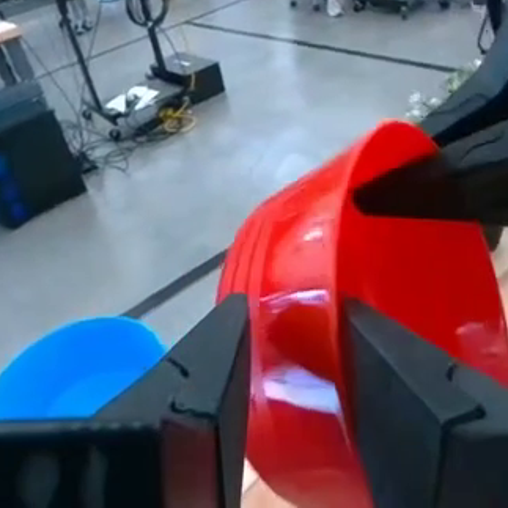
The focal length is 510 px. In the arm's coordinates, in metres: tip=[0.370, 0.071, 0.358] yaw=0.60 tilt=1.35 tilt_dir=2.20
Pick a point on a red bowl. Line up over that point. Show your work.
Red bowl: pixel (318, 255)
Spot straight below the gripper: (298, 318)
Error right in the image ≈ 0.006 m
Error up in the image ≈ 0.007 m
Image right, in the arm's axes = (cos(yaw), sin(yaw)) = (cos(0.60), sin(0.60)) = (0.825, 0.565)
Image up, in the arm's axes = (-sin(yaw), cos(yaw)) = (-0.565, 0.825)
Move = error right × image right + error up × image up = 0.006 × (0.825, 0.565) + 0.007 × (-0.565, 0.825) = (0.001, 0.009) m
Target = tip + move = (0.370, 0.071) + (0.001, 0.009) = (0.371, 0.080) m
Distance to move = √(0.001² + 0.009²) = 0.009 m
Already lined up (within 0.02 m)? 0.009 < 0.02, so yes
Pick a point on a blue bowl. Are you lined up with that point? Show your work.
Blue bowl: pixel (95, 356)
Spot straight below the gripper: (298, 318)
Error right in the image ≈ -0.142 m
Error up in the image ≈ 0.171 m (as if seen from straight overhead; perspective puts the point's pixel below the landing spot)
Image right, in the arm's axes = (cos(yaw), sin(yaw)) = (cos(0.60), sin(0.60)) = (0.825, 0.565)
Image up, in the arm's axes = (-sin(yaw), cos(yaw)) = (-0.565, 0.825)
Move = error right × image right + error up × image up = -0.142 × (0.825, 0.565) + 0.171 × (-0.565, 0.825) = (-0.214, 0.061) m
Target = tip + move = (0.370, 0.071) + (-0.214, 0.061) = (0.156, 0.132) m
Distance to move = √((-0.214)² + 0.061²) = 0.223 m
Lined up (within 0.02 m)? 0.223 ≥ 0.02, so no
